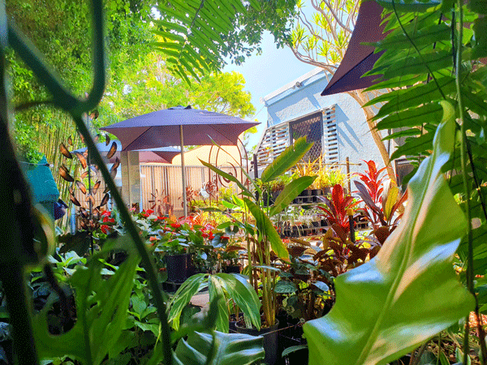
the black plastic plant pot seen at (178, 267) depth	4.01 m
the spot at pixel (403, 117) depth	1.93 m
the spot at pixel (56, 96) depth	1.56 m
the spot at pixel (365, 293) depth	1.65 m
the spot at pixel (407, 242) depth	1.64 m
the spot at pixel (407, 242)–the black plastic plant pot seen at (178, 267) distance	2.68 m
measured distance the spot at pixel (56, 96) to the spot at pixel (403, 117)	1.34 m
